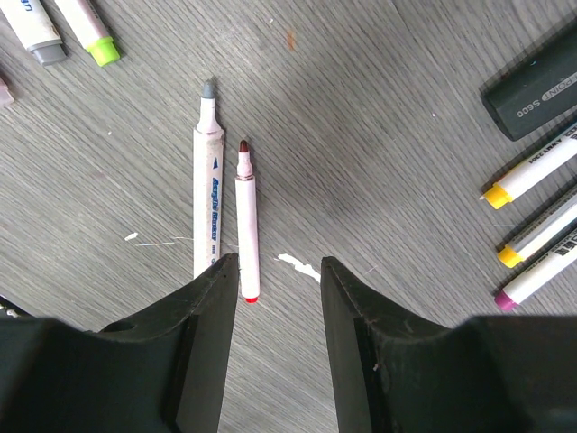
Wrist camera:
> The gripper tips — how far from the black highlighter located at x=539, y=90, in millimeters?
118
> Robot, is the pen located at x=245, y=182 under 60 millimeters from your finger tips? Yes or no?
Yes
